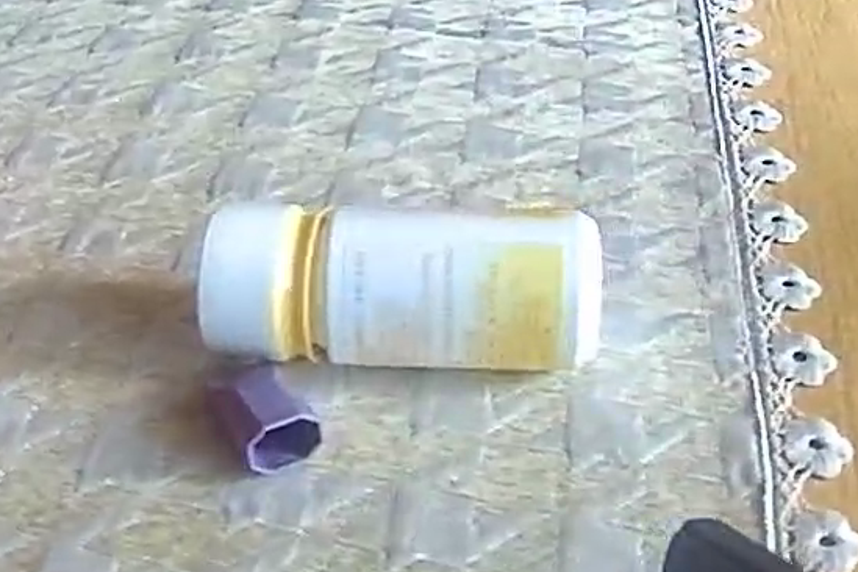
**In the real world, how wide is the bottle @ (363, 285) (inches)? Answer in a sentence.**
Edge to edge, the bottle @ (363, 285) spans 1.7 in.

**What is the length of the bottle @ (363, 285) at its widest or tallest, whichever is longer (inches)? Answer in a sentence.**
The overall length of the bottle @ (363, 285) works out to 4.3 in.

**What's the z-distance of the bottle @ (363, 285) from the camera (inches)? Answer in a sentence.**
The camera depth at the bottle @ (363, 285) is 12.3 in.

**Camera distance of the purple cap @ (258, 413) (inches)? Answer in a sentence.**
In camera coordinates, the purple cap @ (258, 413) has a depth of 12.0 in.

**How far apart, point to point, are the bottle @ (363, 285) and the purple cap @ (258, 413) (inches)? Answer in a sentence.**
As the crow flies, the bottle @ (363, 285) to the purple cap @ (258, 413) is 1.7 in.

